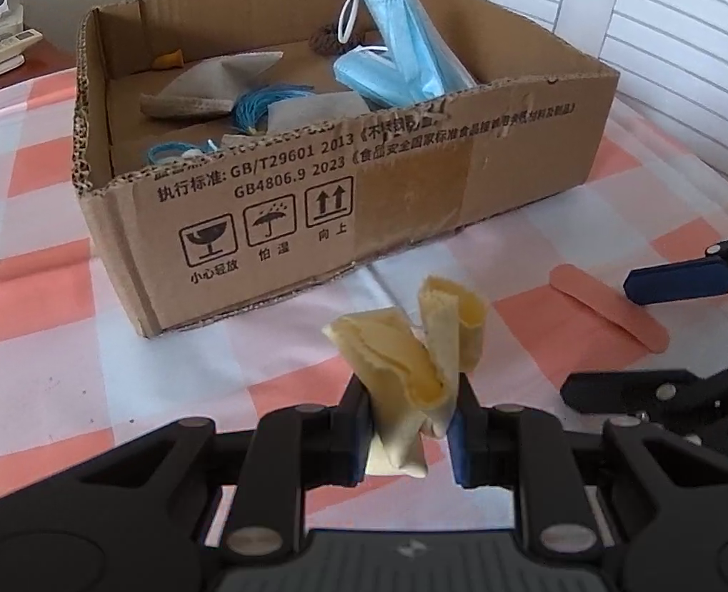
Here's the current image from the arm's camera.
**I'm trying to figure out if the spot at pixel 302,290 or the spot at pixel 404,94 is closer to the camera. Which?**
The spot at pixel 302,290.

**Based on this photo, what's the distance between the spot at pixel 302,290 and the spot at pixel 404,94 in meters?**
0.132 metres.

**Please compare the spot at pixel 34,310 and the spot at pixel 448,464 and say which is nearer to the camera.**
The spot at pixel 448,464.

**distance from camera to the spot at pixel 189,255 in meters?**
0.188 metres.

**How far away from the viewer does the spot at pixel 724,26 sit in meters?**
0.334 metres.

